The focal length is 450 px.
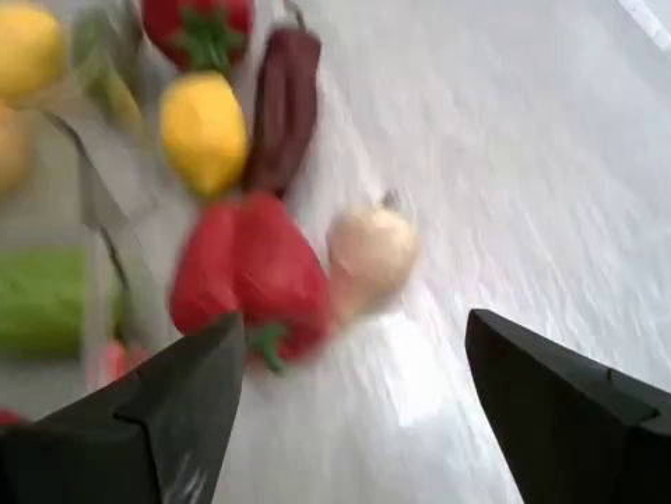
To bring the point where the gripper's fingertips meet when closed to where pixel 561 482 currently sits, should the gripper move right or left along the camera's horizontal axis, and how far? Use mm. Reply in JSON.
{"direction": "right", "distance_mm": 32}

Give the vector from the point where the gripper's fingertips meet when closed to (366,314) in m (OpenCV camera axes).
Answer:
(0.010, 0.010, 0.109)

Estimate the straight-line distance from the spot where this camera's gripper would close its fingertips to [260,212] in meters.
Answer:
0.106

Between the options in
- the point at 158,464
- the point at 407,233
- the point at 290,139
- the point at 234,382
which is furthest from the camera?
the point at 290,139

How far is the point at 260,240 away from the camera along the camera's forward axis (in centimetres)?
19.1

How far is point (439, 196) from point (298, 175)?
75mm

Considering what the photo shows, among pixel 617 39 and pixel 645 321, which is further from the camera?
pixel 617 39

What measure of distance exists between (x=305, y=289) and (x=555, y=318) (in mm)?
122

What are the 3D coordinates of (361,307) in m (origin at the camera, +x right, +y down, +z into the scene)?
(0.012, 0.026, 0.219)

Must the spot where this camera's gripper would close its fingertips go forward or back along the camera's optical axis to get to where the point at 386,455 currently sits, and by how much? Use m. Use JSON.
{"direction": "forward", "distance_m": 0.085}

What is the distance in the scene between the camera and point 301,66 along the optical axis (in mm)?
249

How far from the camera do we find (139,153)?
0.265 meters

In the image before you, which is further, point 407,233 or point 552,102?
point 552,102

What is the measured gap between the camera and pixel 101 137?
0.878ft

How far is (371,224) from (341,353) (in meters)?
0.063

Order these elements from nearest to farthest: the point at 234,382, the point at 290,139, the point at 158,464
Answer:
the point at 158,464 → the point at 234,382 → the point at 290,139

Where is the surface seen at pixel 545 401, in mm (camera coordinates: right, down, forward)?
(35, 25, 77)

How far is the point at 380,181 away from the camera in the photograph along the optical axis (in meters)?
0.246

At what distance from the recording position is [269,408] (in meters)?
0.200

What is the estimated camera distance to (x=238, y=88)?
276 mm

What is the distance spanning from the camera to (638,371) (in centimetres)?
21.2

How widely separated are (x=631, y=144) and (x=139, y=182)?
0.909 ft

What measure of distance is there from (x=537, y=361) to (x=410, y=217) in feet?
0.531

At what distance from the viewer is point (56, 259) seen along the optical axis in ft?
0.672

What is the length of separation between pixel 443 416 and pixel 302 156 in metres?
0.146

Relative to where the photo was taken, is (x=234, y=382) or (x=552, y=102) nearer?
(x=234, y=382)

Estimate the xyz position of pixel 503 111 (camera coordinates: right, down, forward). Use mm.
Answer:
(96, -80, 267)
